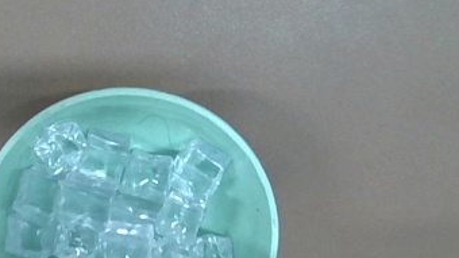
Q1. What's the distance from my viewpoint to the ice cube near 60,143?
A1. 24.5 cm

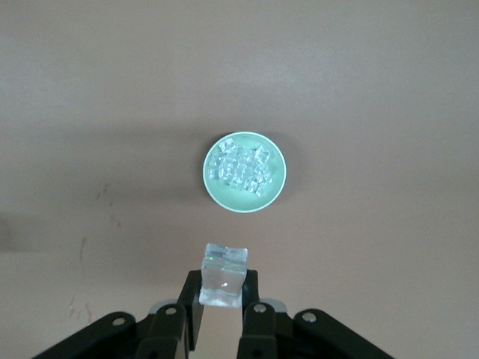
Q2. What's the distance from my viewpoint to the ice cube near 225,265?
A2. 14.9 cm

